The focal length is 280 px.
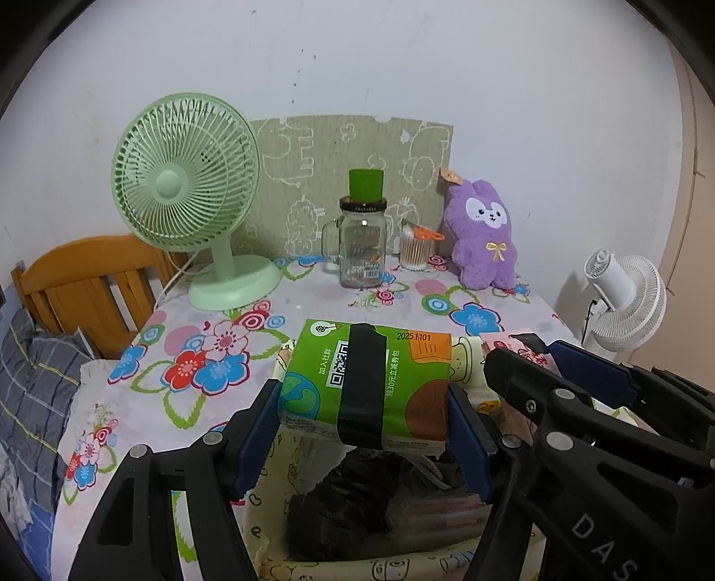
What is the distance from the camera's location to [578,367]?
10.0 cm

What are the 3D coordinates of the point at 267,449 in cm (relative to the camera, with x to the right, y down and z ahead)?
(-3.4, 5.1, 8.9)

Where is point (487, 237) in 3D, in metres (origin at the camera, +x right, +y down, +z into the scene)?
(0.222, -0.131, 0.432)

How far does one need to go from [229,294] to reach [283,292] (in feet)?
0.291

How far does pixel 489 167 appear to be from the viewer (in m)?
0.471

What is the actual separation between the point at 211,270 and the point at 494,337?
1.571 feet

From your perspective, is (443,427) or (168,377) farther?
(168,377)

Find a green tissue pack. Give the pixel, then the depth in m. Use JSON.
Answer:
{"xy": [366, 385], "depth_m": 0.110}

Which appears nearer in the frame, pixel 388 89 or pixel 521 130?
pixel 388 89

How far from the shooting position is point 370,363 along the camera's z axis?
0.383 ft

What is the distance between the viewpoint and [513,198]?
20.11 inches

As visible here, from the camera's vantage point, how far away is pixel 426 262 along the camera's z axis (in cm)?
51.0

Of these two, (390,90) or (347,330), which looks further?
(390,90)

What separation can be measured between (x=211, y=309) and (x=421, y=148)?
470mm

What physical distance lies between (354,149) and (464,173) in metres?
0.227

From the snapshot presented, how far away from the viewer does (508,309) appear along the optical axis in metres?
0.408

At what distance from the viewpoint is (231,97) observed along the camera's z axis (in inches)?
13.53

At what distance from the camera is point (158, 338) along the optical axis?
1.079ft
